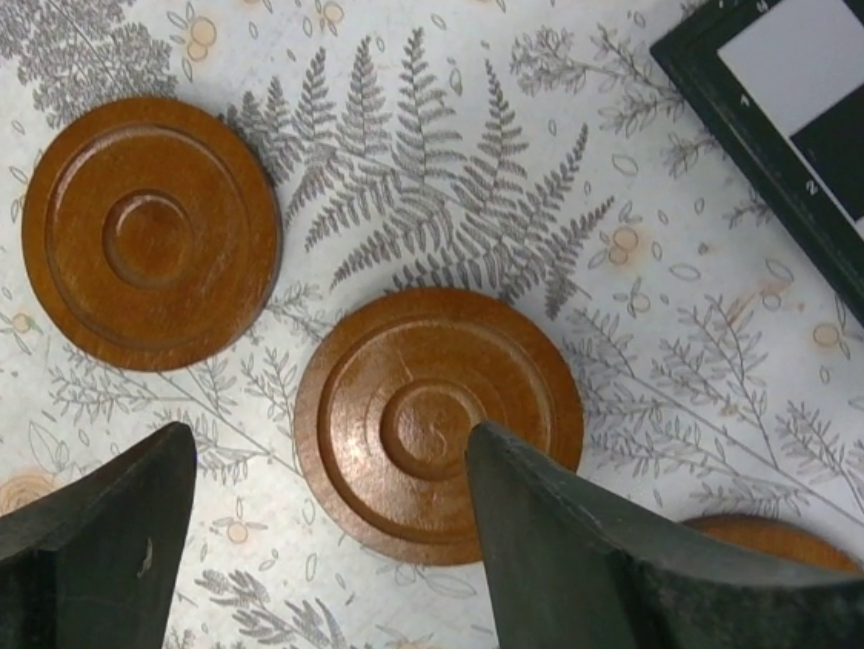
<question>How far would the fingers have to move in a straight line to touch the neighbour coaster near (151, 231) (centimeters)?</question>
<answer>Looks like 15.9 cm.</answer>
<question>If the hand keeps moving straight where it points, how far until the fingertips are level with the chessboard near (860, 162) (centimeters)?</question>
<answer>Close to 10.2 cm.</answer>
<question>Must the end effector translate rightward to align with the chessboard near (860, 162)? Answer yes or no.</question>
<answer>Yes.</answer>
